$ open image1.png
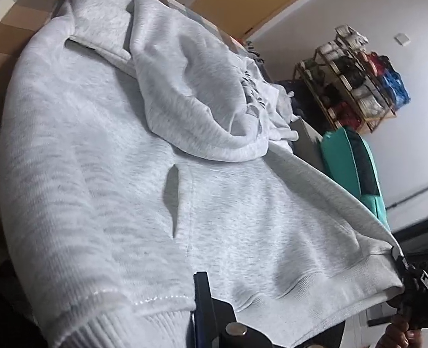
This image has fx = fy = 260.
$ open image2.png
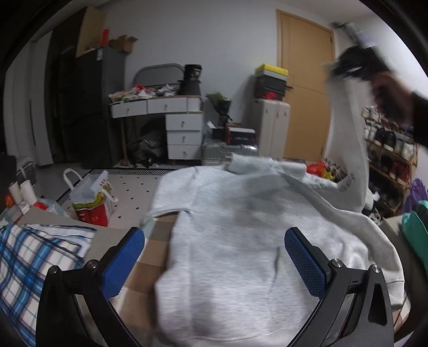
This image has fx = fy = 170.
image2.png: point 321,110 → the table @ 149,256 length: 2.38 metres.
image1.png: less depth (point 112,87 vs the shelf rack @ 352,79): Point 112,87.
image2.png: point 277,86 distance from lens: 1.29 metres.
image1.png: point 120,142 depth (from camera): 0.23 metres.
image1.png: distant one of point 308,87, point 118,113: Point 308,87.
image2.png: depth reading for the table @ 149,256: 0.26 metres.
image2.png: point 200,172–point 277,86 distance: 1.32 metres.
